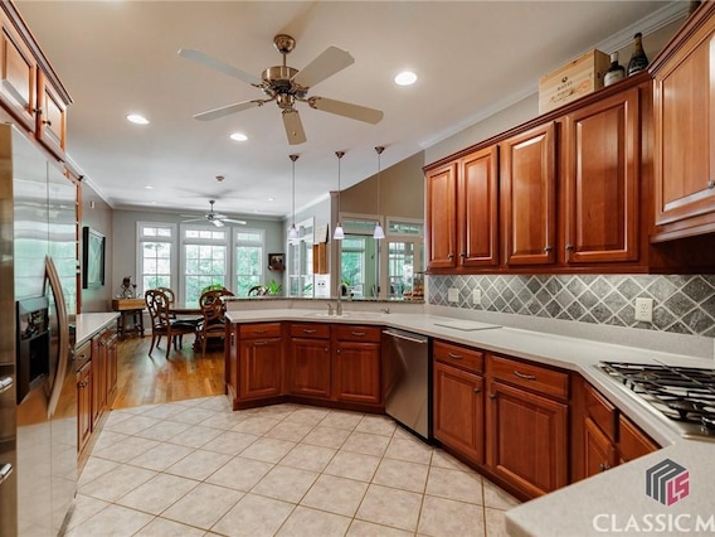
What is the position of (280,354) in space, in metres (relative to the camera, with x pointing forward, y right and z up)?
(3.44, -0.76, -0.84)

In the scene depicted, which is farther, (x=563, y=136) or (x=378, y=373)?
(x=378, y=373)

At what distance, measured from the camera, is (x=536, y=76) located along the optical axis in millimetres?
2589

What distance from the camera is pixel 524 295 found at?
108 inches

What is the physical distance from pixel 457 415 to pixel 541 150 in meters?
1.79

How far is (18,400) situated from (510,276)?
2.94 metres

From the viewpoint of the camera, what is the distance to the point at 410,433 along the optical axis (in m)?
2.90

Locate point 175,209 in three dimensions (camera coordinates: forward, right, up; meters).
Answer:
(7.91, -4.13, 1.32)

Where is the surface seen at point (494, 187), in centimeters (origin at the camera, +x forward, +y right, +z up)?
(258, 98, 58)

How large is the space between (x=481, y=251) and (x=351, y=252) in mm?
4766

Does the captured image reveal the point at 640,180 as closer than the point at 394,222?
Yes

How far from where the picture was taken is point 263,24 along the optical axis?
2011 mm

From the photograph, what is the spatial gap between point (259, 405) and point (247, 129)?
2.71 meters

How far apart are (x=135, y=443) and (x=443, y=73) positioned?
3573mm

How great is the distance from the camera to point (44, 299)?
142 cm

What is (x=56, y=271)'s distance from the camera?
1521 mm

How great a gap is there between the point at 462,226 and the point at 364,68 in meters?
1.36

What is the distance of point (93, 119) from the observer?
3218 millimetres

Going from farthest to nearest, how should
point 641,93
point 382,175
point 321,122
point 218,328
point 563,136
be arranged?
point 382,175, point 218,328, point 321,122, point 563,136, point 641,93

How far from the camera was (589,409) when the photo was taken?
5.27 feet

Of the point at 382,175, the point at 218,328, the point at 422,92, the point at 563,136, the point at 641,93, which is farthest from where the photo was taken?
the point at 382,175

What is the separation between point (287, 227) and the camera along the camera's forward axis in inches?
352

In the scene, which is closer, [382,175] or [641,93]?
[641,93]
